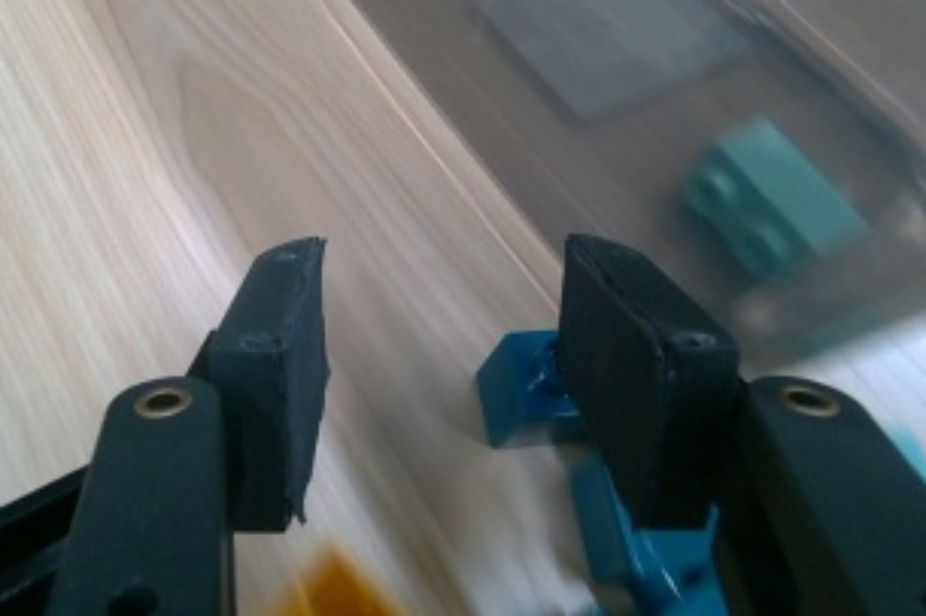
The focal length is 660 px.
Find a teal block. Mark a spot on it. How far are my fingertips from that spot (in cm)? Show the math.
Where the fingertips would meet: pixel (441, 301), depth: about 11.2 cm
Teal block: pixel (772, 198), depth: about 14.1 cm
Ahead = object depth - fingertip depth = 14.1 - 11.2 = 2.9 cm
Right of the fingertips: about 7.4 cm
Down from the fingertips: about -2.0 cm
Straight-line distance = sqrt(ahead^2 + right^2 + down^2) = sqrt(2.9^2 + 7.4^2 + (-2.0)^2) = 8.2 cm
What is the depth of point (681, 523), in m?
0.077
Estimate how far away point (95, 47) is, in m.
0.158
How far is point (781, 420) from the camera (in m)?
0.066
